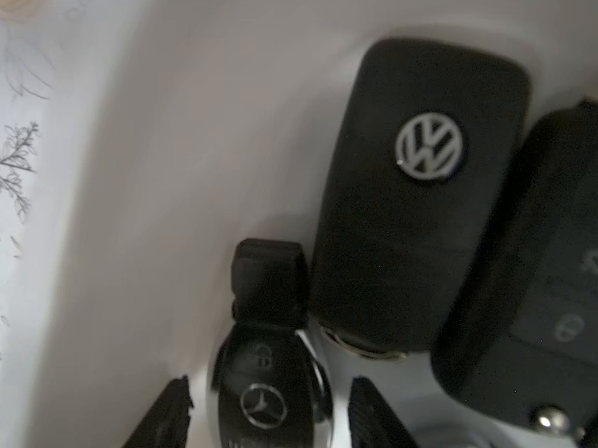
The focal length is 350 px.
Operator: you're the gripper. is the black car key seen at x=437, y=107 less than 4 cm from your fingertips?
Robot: No
